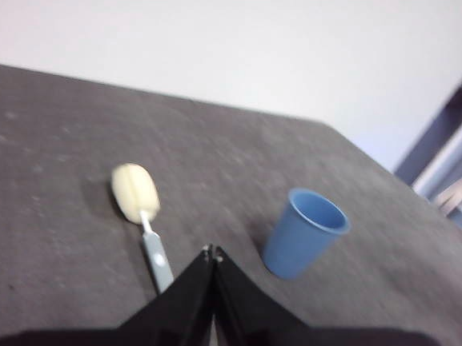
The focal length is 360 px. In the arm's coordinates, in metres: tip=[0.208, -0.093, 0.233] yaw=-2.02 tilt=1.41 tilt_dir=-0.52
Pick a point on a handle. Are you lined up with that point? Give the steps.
Handle: pixel (157, 257)
Where the gripper would land, going straight down: below the picture
Gap right in the picture ~ 0.010 m
Gap up in the picture ~ 0.215 m
Picture right, in the arm's axes = (cos(yaw), sin(yaw)) = (cos(-2.02), sin(-2.02)) = (-0.434, -0.901)
Picture up, in the arm's axes = (-sin(yaw), cos(yaw)) = (0.901, -0.434)
Move = gap right * picture right + gap up * picture up = 0.010 * (-0.434, -0.901) + 0.215 * (0.901, -0.434) = (0.189, -0.102) m
Target = tip + move = (0.208, -0.093) + (0.189, -0.102) = (0.397, -0.195) m
Length of the move = sqrt(0.189**2 + (-0.102)**2) = 0.215 m
Lined up (within 0.02 m)? 0.215 >= 0.02, so no
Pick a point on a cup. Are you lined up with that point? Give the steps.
Cup: pixel (311, 223)
Where the gripper would land, going straight down: below the picture
Gap right in the picture ~ 0.172 m
Gap up in the picture ~ 0.253 m
Picture right, in the arm's axes = (cos(yaw), sin(yaw)) = (cos(-2.02), sin(-2.02)) = (-0.434, -0.901)
Picture up, in the arm's axes = (-sin(yaw), cos(yaw)) = (0.901, -0.434)
Move = gap right * picture right + gap up * picture up = 0.172 * (-0.434, -0.901) + 0.253 * (0.901, -0.434) = (0.153, -0.265) m
Target = tip + move = (0.208, -0.093) + (0.153, -0.265) = (0.361, -0.358) m
Length of the move = sqrt(0.153**2 + (-0.265)**2) = 0.306 m
Lined up (within 0.02 m)? 0.306 >= 0.02, so no
